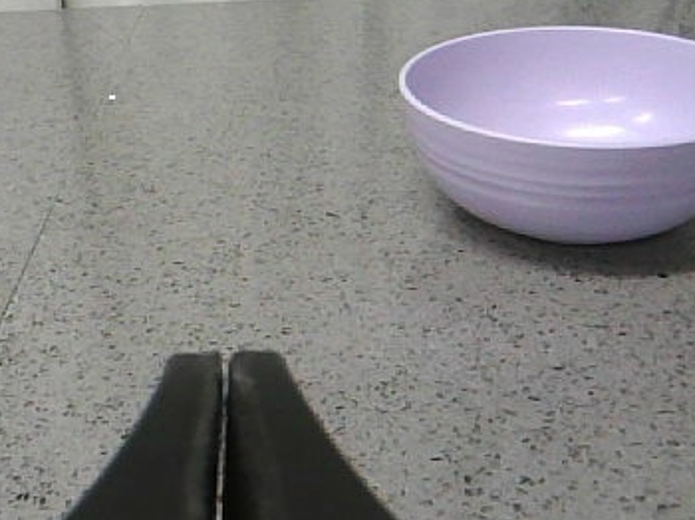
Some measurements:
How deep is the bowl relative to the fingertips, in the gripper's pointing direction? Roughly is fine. About 22 cm.
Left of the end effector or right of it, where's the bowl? Right.
